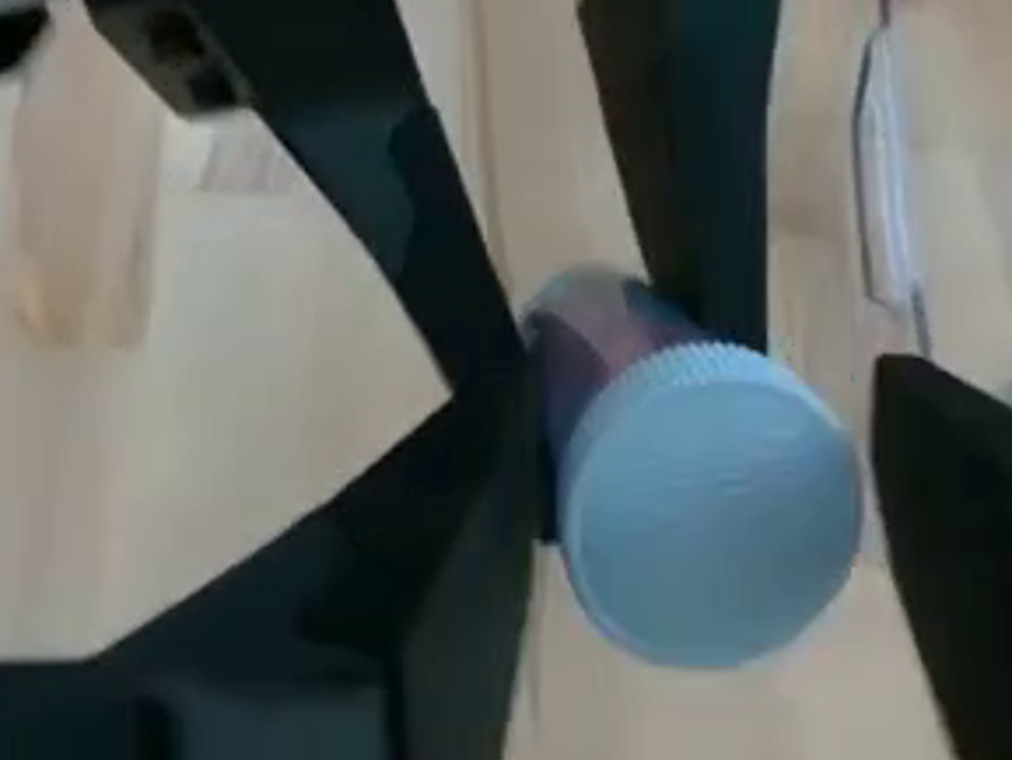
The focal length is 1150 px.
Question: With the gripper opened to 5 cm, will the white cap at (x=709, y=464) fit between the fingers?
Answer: Yep

